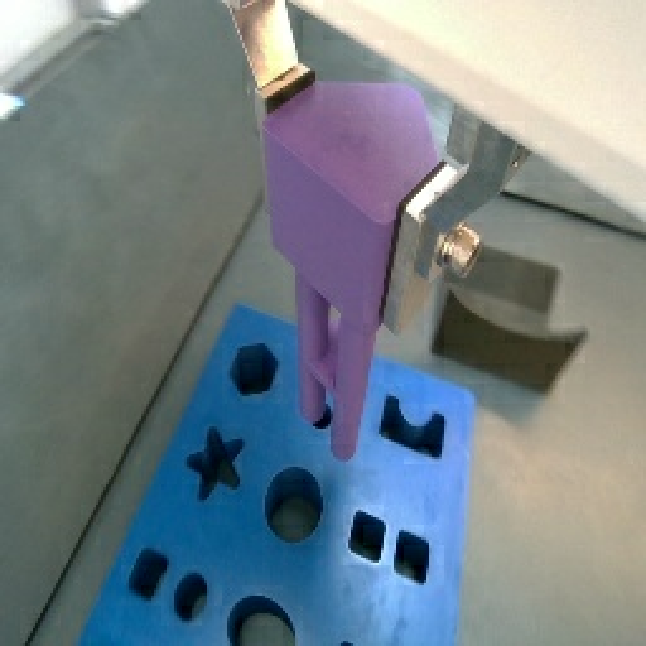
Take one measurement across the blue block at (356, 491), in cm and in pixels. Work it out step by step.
Real size: about 23.1 cm
Edges: (158, 476), (465, 500)
Apparent size = sqrt((465 - 158)^2 + (500 - 476)^2) = 308 px
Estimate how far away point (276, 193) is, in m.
0.15
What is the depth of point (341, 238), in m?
0.13
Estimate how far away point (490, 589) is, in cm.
30.9
